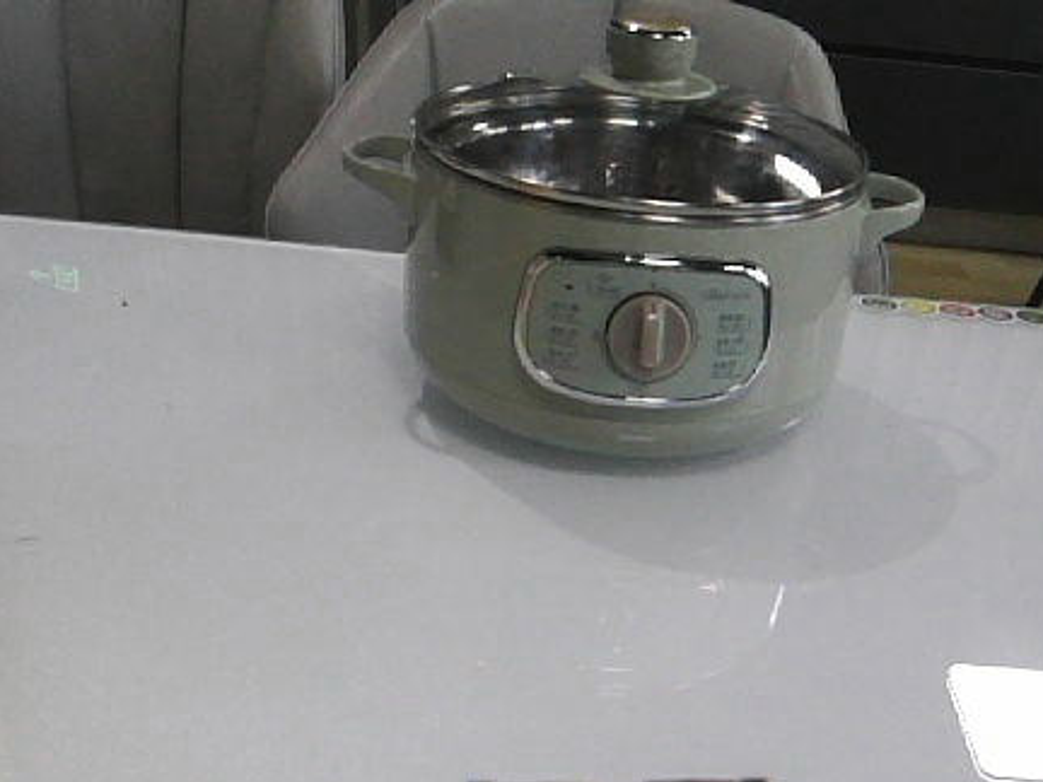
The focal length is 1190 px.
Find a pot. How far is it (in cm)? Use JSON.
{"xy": [638, 242], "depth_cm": 53.5}
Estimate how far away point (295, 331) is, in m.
0.725
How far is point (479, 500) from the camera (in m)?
0.580
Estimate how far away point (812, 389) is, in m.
0.621
